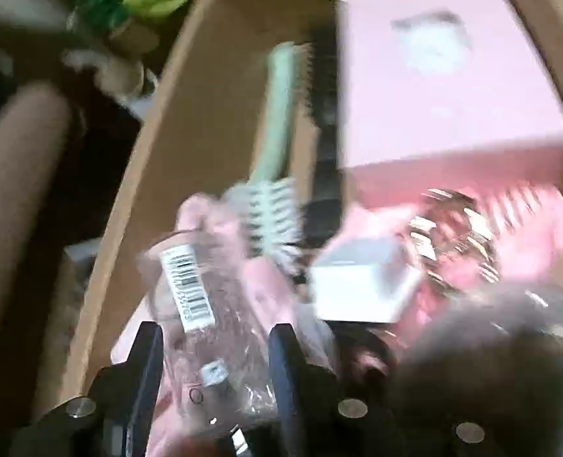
- The point at (359, 120) or the point at (467, 415), which one's closer?
- the point at (467, 415)
- 29 cm — is the point at (524, 67) closer than that to the camera? Yes or no?
- yes
- Work out how far the point at (403, 307) is from the camera's viewpoint.
- 14.3 cm
